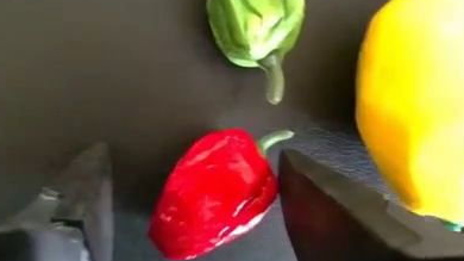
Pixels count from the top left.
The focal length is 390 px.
The yellow lemon is how far from the camera? A rough figure will do. Answer in a sentence.
From where the picture was taken, the yellow lemon is about 0.09 m away.

Check whether the small red pepper measures more than 0.036 m from side to side.
No

How far is the yellow lemon @ (x=451, y=91) located from the small red pepper @ (x=207, y=197)? A rough figure will do. Answer in a sentence.
The direct distance between the yellow lemon and the small red pepper works out to 0.06 m.

